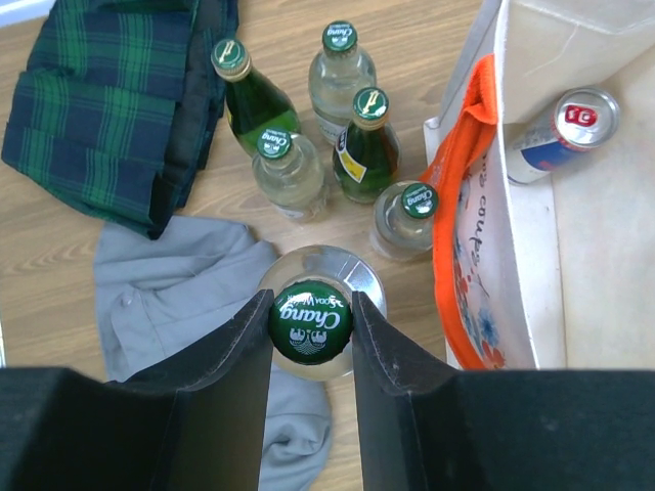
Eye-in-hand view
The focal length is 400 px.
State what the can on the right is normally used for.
It is normally used to hold a drink.

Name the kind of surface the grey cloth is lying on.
It is lying on a surface with a wood-grain look.

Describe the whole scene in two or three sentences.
A dark two-fingered gripper holds a bottle with a green cap, seen from above. Nearby are five more green-capped bottles, some green and some clear, along with a folded plaid fabric and a grey garment-like cloth. On the right, a can sits inside a white open container with an orange-trimmed item beside it.

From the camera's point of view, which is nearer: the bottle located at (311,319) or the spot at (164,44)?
the bottle located at (311,319)

